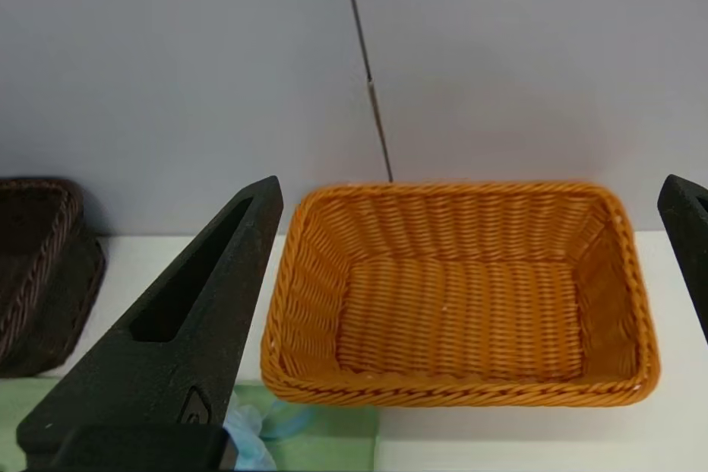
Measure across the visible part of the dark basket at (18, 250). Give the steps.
Actual size ≈ 18.5 cm
Edge pixels: (20, 178), (20, 375)
Apparent size = 375 − 178 = 197 px
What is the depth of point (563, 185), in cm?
45.0
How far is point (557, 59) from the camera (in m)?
0.351
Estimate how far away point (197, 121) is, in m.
0.411
